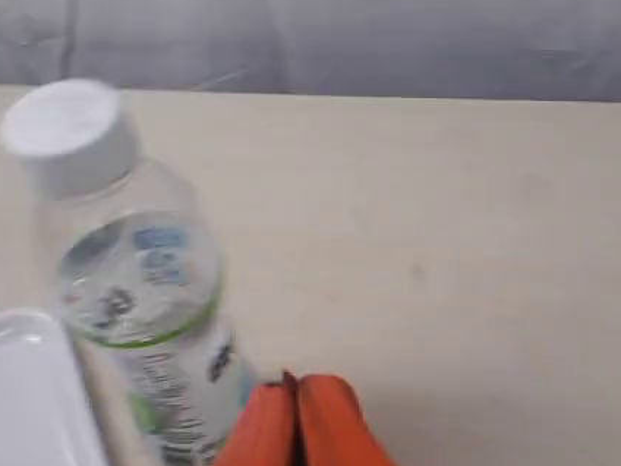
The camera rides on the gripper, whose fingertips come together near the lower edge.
- State the distance between the gripper fingertips and the bottle.
- 15.2 cm away.
